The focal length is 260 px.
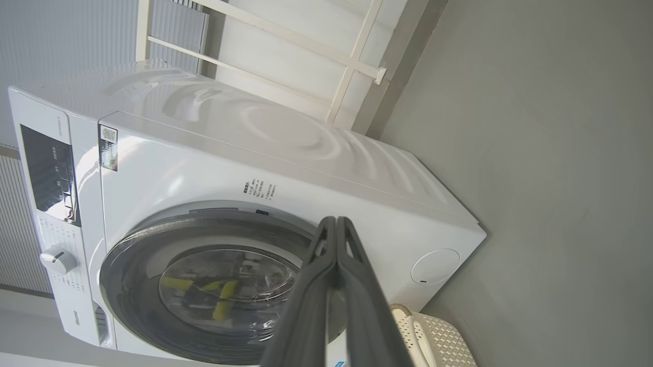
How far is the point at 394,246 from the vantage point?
48.3cm

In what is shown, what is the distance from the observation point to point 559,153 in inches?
16.45

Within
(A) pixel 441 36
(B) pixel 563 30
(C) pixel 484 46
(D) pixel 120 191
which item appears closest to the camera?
(D) pixel 120 191

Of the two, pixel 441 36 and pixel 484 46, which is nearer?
pixel 484 46

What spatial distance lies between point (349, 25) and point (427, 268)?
0.955 m

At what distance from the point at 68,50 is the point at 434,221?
1434mm

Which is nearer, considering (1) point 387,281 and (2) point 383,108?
(1) point 387,281

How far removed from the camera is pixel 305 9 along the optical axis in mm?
961

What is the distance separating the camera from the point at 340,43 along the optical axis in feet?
3.400

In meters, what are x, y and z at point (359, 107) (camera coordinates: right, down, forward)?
(0.160, -0.367, 1.222)

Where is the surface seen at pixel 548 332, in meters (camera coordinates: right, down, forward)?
(0.338, 0.227, 0.366)

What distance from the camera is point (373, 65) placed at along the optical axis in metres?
1.138

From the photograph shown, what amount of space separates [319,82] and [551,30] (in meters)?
0.801

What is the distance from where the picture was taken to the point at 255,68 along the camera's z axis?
1.049 metres

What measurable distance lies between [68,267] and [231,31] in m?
0.936

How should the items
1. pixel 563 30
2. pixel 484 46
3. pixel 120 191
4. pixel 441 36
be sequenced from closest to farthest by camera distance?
pixel 120 191 < pixel 563 30 < pixel 484 46 < pixel 441 36

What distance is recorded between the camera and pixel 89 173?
332 millimetres

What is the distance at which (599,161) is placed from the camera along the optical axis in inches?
14.08

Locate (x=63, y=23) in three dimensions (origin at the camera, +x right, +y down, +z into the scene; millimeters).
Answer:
(-1002, -612, 898)

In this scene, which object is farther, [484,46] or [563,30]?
[484,46]

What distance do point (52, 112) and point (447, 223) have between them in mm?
604

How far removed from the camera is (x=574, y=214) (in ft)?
1.232

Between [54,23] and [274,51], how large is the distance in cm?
83.7
